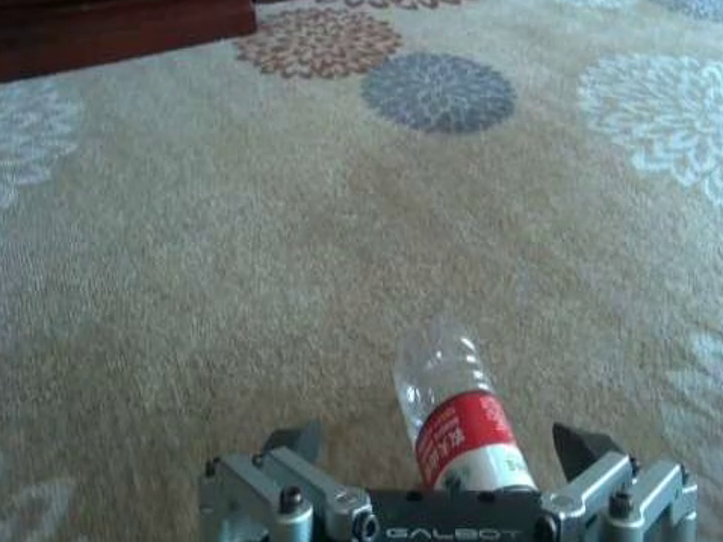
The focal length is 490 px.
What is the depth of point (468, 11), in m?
1.045
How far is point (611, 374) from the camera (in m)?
0.416
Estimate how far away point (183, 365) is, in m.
0.398
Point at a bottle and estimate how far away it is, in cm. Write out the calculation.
Pixel: (459, 432)
Edge pixels: (409, 435), (498, 398)
Apparent size = √((498 - 409)² + (435 - 398)²) = 96 px
True size ≈ 6.3 cm
Depth = focal length × true size / apparent size = 490 × 6.3 / 96 = 32.2 cm
